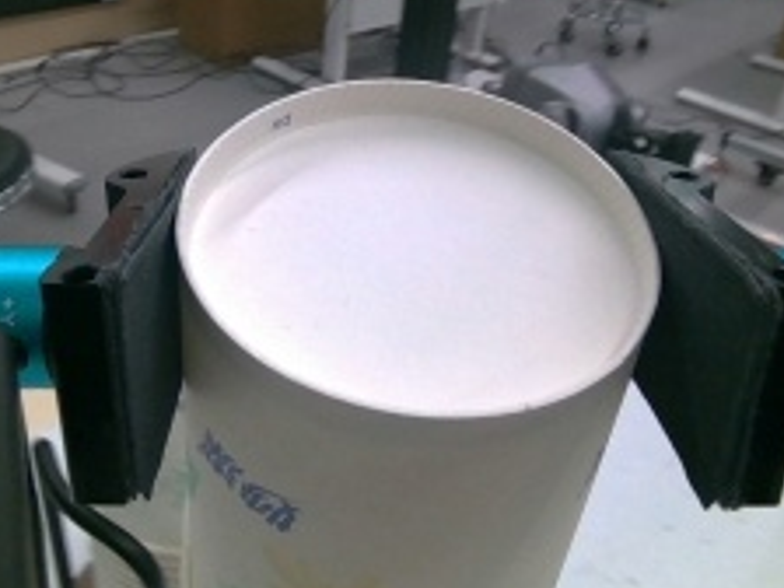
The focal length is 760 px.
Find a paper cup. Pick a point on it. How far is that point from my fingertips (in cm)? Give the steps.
Where the fingertips would meet: pixel (397, 249), depth ≈ 11.4 cm
Paper cup: pixel (418, 250), depth ≈ 8.1 cm
Ahead = object depth - fingertip depth = 8.1 - 11.4 = -3.3 cm
Right of the fingertips ≈ 0.0 cm
Down from the fingertips ≈ -0.2 cm
Total distance = √(ahead² + right² + down²) = √((-3.3)² + 0.0² + (-0.2)²) = 3.3 cm
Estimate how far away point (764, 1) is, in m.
4.106
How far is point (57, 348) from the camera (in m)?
0.073
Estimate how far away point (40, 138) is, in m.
2.086
